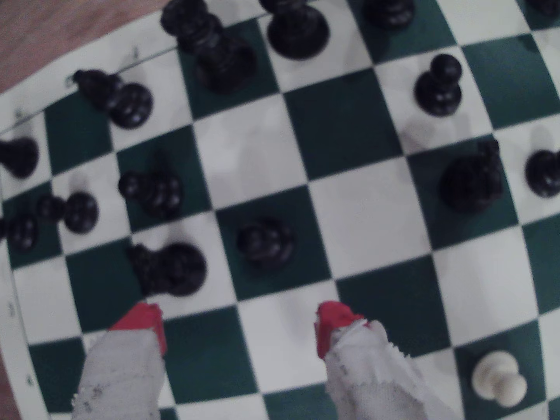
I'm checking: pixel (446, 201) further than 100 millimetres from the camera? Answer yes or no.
yes
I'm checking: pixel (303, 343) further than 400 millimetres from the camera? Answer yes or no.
no
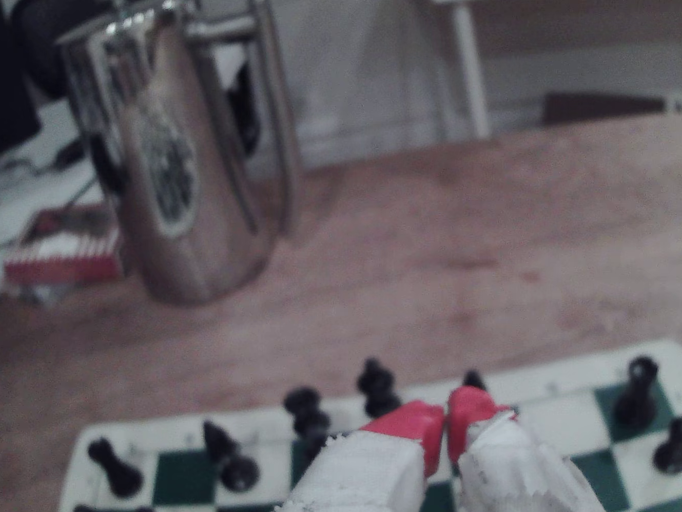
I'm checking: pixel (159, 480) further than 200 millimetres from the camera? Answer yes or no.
yes
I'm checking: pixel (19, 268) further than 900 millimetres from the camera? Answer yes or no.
no
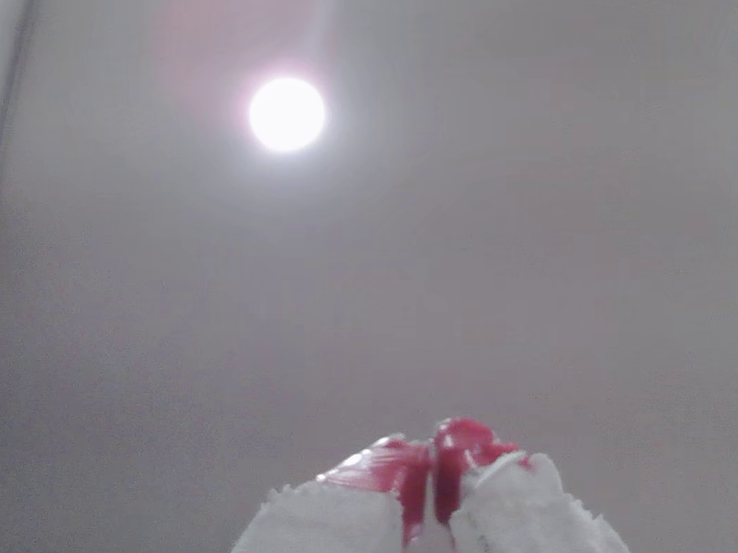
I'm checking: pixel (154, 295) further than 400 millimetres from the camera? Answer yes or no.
yes
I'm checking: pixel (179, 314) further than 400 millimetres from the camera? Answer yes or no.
yes
